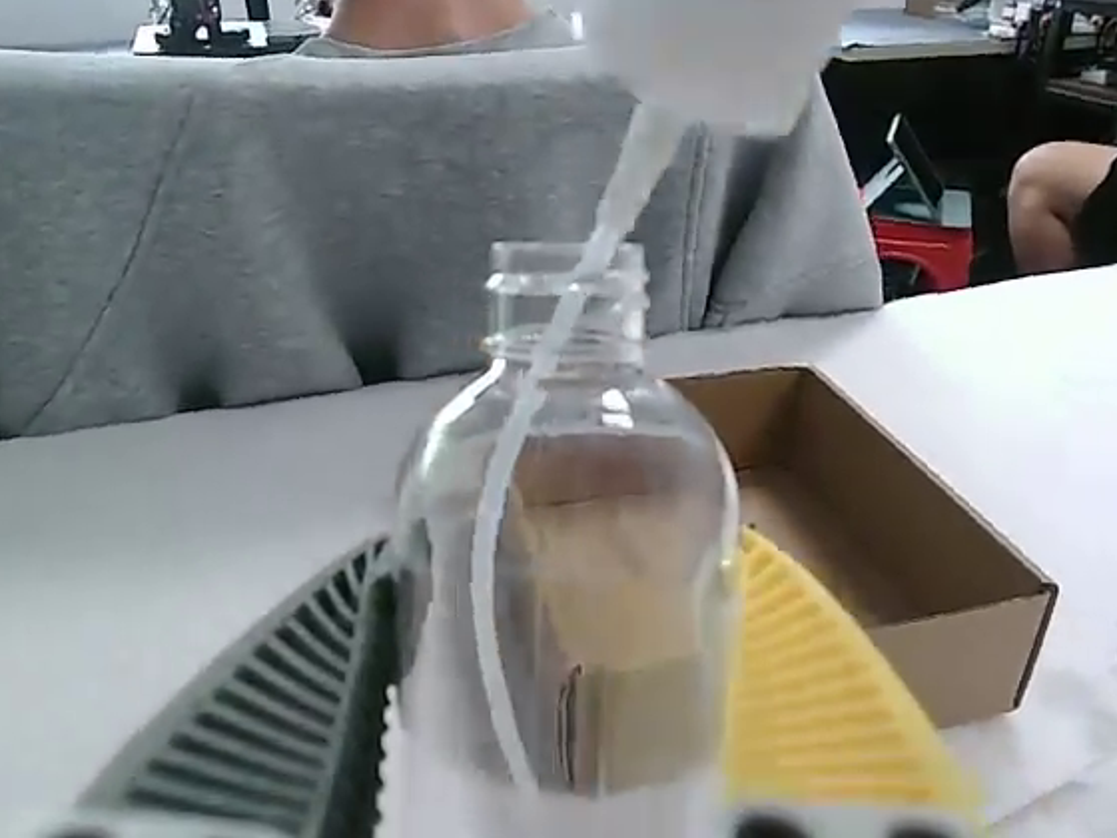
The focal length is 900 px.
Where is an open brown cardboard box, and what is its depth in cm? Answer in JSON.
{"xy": [882, 519], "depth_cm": 34.9}
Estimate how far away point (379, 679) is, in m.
0.10
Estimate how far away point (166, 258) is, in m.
0.42
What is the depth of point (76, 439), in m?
0.46
